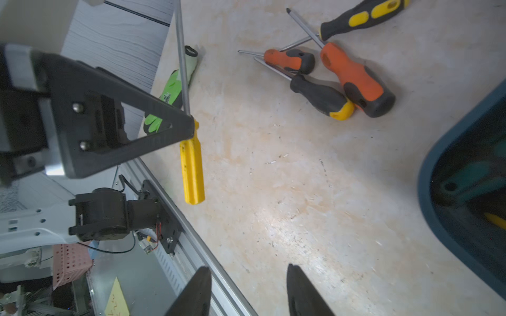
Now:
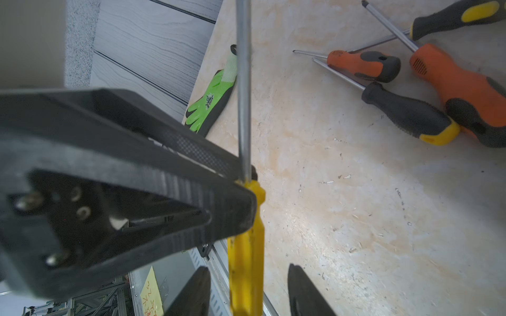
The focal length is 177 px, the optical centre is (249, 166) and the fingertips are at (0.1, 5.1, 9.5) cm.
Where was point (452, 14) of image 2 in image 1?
[343, 21]
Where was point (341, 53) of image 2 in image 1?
[273, 51]
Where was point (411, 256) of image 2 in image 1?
[333, 212]
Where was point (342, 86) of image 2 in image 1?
[277, 80]
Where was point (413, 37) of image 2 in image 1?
[322, 38]
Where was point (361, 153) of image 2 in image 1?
[295, 134]
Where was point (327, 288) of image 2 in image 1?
[276, 254]
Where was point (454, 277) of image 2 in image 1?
[360, 221]
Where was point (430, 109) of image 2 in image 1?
[334, 92]
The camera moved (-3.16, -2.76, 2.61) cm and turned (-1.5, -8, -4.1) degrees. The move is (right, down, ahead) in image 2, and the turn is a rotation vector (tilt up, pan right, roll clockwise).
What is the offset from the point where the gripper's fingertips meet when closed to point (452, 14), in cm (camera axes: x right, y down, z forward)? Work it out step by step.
Match in image 1: (343, 21)
Lens distortion: small
Corrected for the turn = (343, 21) rotated by (1.5, 8, 4.1) degrees = (392, 7)
Shift in x = 392 - 452 = -60 px
Pixels from centre = 392 - 249 = 143 px
Depth = (focal length · move right - pixels from centre · move ahead) / shift = (177 · (-3.16) - 143 · 2.61) / (-60) = (-559.32 - 373.23) / (-60) = -932.55 / (-60) = 15.5 cm
Right of the camera ≈ 17.7 cm
Down from the camera ≈ -12.4 cm
From the fingertips = (right, down, depth) - fingertips = (17.7, -12.4, 15.5) - (0.1, 5.1, 9.5) = (17.6, -17.5, 6.0) cm
Would closing now pinch that exact spot? no
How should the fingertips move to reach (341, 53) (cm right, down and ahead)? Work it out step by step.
Match in image 1: (273, 51)
Lens distortion: small
Corrected for the turn = (273, 51) rotated by (1.5, 8, 4.1) degrees = (308, 43)
Shift in x = 308 - 341 = -33 px
Pixels from centre = 308 - 249 = 59 px
Depth = (focal length · move right - pixels from centre · move ahead) / shift = (177 · (-3.16) - 59 · 2.61) / (-33) = (-559.32 - 153.99) / (-33) = -713.31 / (-33) = 21.6 cm
Right of the camera ≈ 11.2 cm
Down from the camera ≈ -12.9 cm
From the fingertips = (right, down, depth) - fingertips = (11.2, -12.9, 21.6) - (0.1, 5.1, 9.5) = (11.1, -18.0, 12.1) cm
Would closing now pinch that exact spot? no
